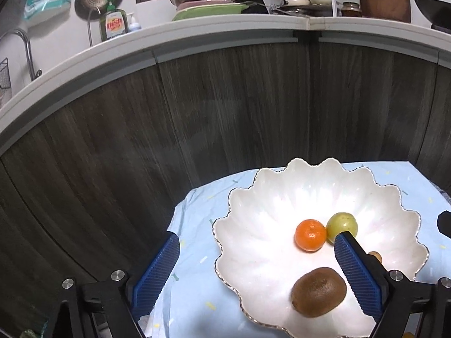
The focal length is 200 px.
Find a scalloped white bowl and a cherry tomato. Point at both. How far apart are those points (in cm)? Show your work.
Scalloped white bowl: at (259, 263), depth ~ 26.2 cm
Cherry tomato: at (311, 235), depth ~ 25.8 cm
Offset across the image ~ 8.0 cm
Depth offset = 26.2 - 25.8 = 0.4 cm
Total distance = sqrt(offset across the image**2 + depth offset**2) = sqrt(8.0**2 + 0.4**2) = 8.0 cm
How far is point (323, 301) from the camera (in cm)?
17.6
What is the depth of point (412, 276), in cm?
16.7
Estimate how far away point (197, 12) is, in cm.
51.4
